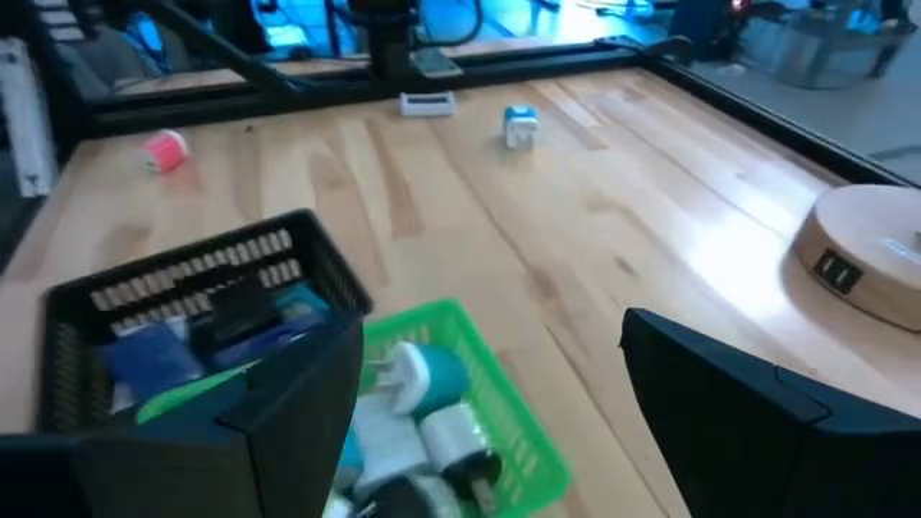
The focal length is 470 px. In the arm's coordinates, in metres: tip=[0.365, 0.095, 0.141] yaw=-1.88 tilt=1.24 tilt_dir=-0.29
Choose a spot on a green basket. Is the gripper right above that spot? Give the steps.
Green basket: at (436, 324)
Going straight down, the gripper lands: below the image
Gap right in the image ≈ -0.028 m
Gap up in the image ≈ 0.098 m
Image right, in the arm's axes = (cos(yaw), sin(yaw)) = (cos(-1.88), sin(-1.88)) = (-0.304, -0.953)
Image up, in the arm's axes = (-sin(yaw), cos(yaw)) = (0.953, -0.304)
Move = gap right × image right + gap up × image up = -0.028 × (-0.304, -0.953) + 0.098 × (0.953, -0.304) = (0.102, -0.003) m
New position = tip + move = (0.365, 0.095) + (0.102, -0.003) = (0.467, 0.092) m
Length of the move = √(0.102² + (-0.003)²) = 0.102 m
Lined up (within 0.02 m)? 0.102 ≥ 0.02, so no
